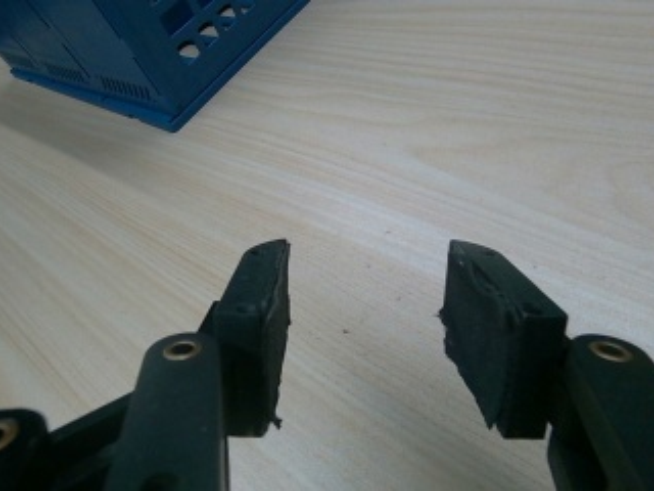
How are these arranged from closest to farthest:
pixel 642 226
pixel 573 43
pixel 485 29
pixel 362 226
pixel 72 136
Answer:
1. pixel 642 226
2. pixel 362 226
3. pixel 573 43
4. pixel 485 29
5. pixel 72 136

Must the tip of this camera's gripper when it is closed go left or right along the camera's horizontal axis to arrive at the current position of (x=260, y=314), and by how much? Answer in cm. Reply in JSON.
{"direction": "left", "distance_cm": 2.0}

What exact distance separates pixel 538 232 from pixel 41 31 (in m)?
0.312

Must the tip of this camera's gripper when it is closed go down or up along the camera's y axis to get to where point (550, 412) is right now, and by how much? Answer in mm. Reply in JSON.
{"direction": "down", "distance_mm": 21}

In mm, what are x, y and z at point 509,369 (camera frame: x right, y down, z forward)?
(29, 20, 71)

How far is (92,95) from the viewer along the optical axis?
0.310 meters

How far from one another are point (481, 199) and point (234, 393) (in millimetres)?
132

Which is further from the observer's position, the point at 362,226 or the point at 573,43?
the point at 573,43

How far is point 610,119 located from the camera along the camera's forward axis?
0.581ft

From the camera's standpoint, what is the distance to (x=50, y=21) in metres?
0.262

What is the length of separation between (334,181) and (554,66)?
4.52 inches

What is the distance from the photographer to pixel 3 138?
32.7 centimetres

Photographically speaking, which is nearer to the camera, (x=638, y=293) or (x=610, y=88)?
(x=638, y=293)

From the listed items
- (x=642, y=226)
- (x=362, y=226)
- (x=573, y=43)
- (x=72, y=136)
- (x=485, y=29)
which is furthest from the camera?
(x=72, y=136)

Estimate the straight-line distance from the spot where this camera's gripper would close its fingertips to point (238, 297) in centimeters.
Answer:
4.4

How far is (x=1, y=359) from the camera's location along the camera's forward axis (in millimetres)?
199

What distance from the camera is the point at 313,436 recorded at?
141 millimetres

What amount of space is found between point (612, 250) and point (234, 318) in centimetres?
13.4

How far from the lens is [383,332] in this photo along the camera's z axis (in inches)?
6.06

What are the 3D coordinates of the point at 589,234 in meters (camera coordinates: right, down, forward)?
(0.090, -0.004, 0.152)

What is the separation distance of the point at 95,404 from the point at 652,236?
209 mm

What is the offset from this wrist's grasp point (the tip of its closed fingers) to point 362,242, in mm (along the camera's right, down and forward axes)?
(5, -8, 66)

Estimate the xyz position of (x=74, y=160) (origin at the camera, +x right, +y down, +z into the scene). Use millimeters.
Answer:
(-159, -53, 278)

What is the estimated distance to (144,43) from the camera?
0.770 feet

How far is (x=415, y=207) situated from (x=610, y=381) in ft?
0.407

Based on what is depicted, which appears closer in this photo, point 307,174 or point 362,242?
point 362,242

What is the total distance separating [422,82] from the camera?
0.224 metres
